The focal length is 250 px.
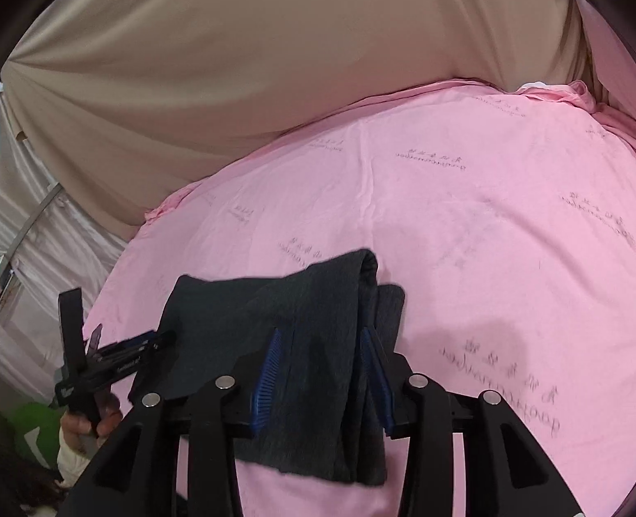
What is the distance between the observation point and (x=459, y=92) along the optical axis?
324mm

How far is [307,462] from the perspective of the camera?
12.9 cm

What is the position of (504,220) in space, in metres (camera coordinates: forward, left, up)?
(0.182, -0.168, 0.036)

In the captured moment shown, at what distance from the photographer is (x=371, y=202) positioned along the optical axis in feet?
0.92

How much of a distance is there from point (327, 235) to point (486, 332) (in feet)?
0.63

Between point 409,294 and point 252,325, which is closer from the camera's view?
point 409,294

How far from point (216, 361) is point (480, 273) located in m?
0.26

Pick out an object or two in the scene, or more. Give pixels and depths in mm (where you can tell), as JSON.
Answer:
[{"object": "pink sheet", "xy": [482, 224], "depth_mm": 193}, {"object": "metal pole", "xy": [26, 224]}, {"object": "pants", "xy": [276, 323]}]

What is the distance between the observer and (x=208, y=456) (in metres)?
0.04

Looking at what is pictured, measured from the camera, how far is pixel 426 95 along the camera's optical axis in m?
0.36

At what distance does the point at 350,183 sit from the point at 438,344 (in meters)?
0.23

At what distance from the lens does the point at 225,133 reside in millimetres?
474

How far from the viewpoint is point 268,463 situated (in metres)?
0.14

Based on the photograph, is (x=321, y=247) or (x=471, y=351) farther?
(x=321, y=247)

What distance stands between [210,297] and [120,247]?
880 mm

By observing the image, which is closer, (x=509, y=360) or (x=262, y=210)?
(x=509, y=360)

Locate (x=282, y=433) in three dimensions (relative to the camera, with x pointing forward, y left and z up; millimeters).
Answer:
(151, 26, -126)

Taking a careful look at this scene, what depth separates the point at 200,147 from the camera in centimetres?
52.8
